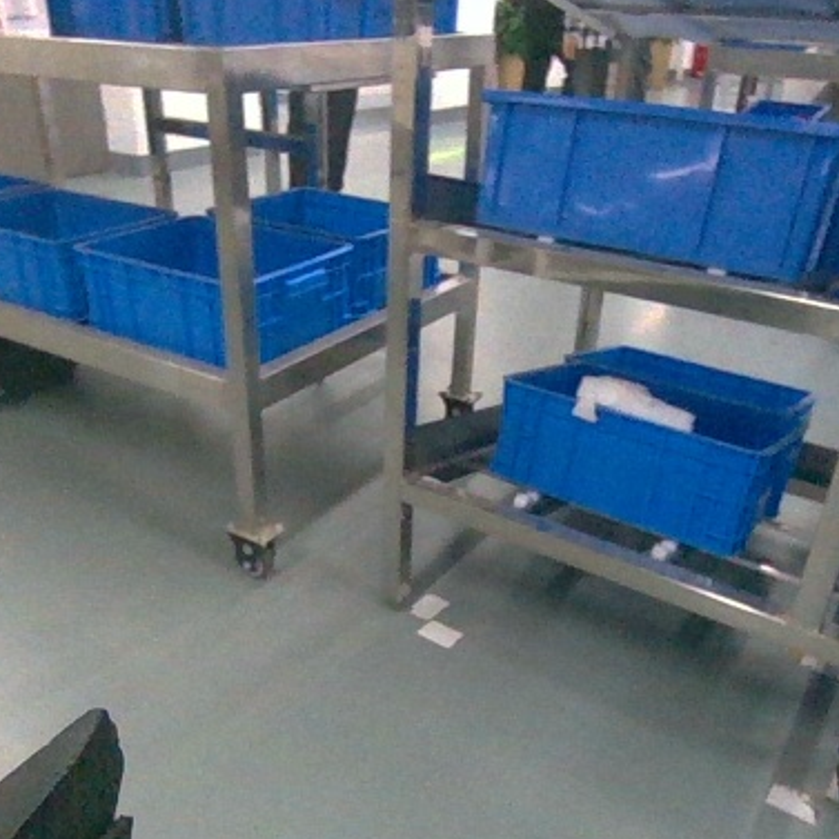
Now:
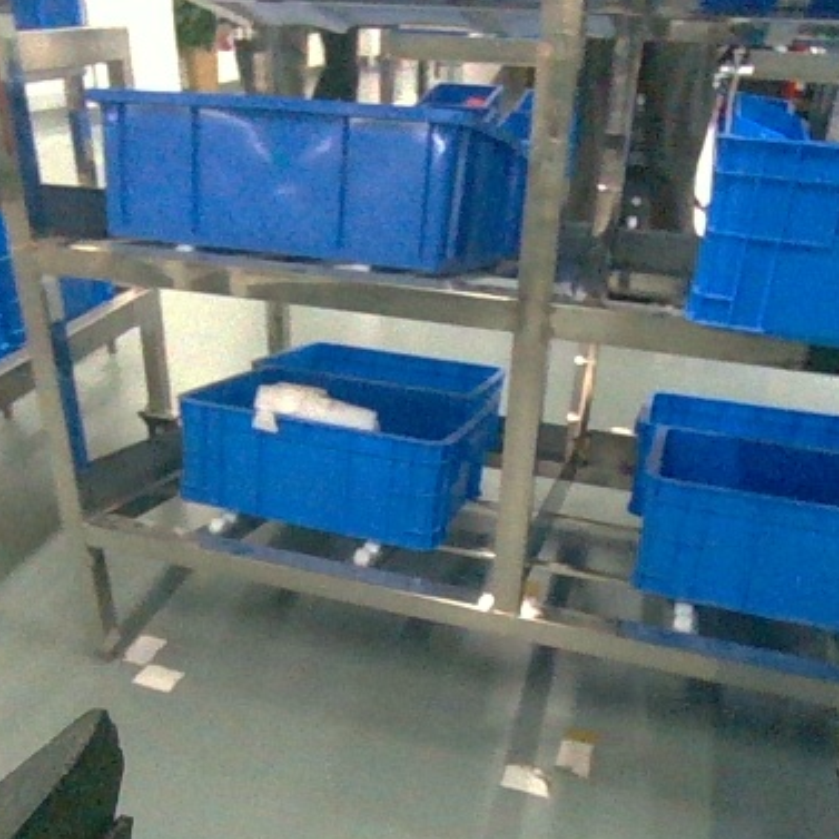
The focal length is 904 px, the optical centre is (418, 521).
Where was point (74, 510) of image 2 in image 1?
[397, 467]
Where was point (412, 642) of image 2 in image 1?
[685, 643]
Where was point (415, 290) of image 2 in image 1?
[772, 297]
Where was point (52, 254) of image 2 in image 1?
[432, 235]
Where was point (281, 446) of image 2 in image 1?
[597, 435]
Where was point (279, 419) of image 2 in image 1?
[599, 410]
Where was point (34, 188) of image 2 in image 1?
[419, 176]
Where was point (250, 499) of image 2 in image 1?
[557, 481]
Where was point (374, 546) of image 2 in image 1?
[672, 544]
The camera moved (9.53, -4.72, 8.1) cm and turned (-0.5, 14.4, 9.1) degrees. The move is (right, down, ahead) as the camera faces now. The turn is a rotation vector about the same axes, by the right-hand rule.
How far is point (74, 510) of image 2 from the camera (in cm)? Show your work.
Match in image 1: (397, 467)
Lens distortion: small
With the camera's turn undone = (397, 467) rotated by (0.5, -14.4, -9.1) degrees = (155, 480)
Shift in x = 155 − 74 = 81 px
Pixels from centre = 155 − 418 = -263 px
Depth = (focal length × move right − pixels from centre × move ahead) / shift = (904 × 9.53 − (-263) × 8.1) / 81 = (8615.12 − (-2130.3)) / 81 = 10745.42 / 81 = 132.7 cm
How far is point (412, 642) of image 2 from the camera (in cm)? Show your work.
Match in image 1: (685, 643)
Lens distortion: small
With the camera's turn undone = (685, 643) rotated by (0.5, -14.4, -9.1) degrees = (466, 606)
Shift in x = 466 − 412 = 54 px
Pixels from centre = 466 − 418 = 48 px
Depth = (focal length × move right − pixels from centre × move ahead) / shift = (904 × 9.53 − 48 × 8.1) / 54 = (8615.12 − 388.8) / 54 = 8226.32 / 54 = 152.3 cm
